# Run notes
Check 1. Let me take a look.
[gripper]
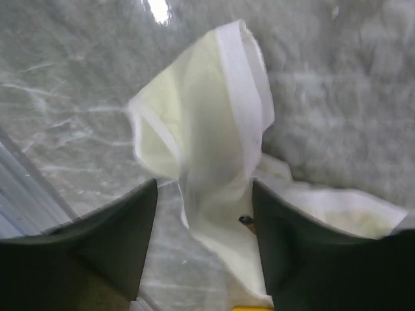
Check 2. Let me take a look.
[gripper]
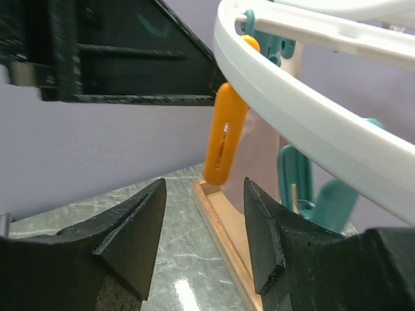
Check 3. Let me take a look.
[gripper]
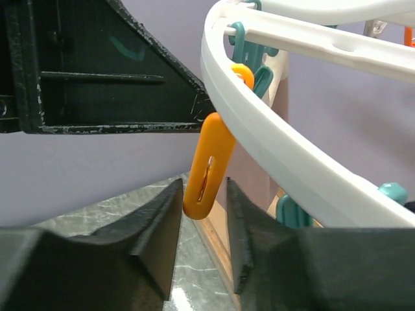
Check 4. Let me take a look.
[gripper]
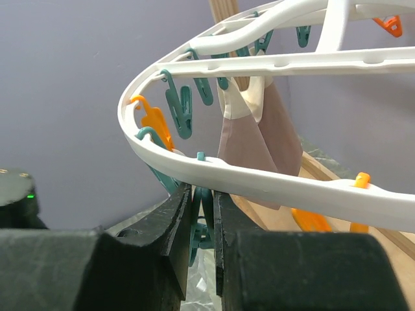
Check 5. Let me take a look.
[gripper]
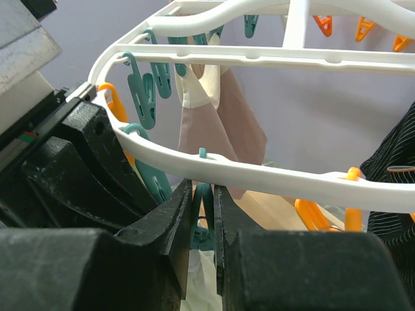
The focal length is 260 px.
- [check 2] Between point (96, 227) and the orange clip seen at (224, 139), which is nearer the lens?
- Point (96, 227) is nearer the lens.
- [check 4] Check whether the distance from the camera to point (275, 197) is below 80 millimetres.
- No.
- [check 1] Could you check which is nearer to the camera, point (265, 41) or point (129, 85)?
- That's point (265, 41).
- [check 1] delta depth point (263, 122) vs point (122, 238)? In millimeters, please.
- It's 71 millimetres farther away.
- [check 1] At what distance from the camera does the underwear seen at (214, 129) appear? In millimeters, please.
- I'd say 151 millimetres.
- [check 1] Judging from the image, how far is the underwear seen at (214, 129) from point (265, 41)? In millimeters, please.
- Roughly 61 millimetres.
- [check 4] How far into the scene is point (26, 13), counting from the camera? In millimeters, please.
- About 494 millimetres.
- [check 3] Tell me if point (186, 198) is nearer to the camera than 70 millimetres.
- No.
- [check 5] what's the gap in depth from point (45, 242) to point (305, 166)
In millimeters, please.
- About 643 millimetres.
